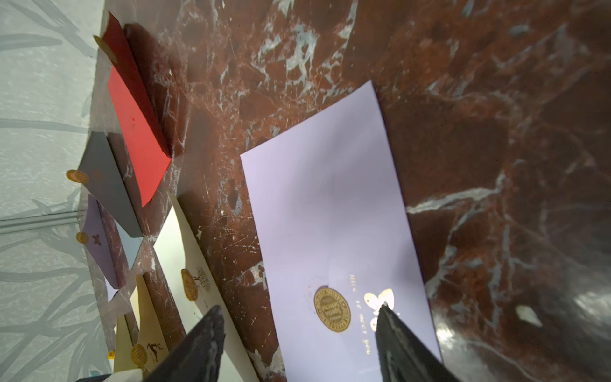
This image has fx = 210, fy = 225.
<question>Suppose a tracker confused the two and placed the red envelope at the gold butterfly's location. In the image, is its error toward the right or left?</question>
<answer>Right</answer>
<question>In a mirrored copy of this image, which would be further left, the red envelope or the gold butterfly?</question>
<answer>The gold butterfly</answer>
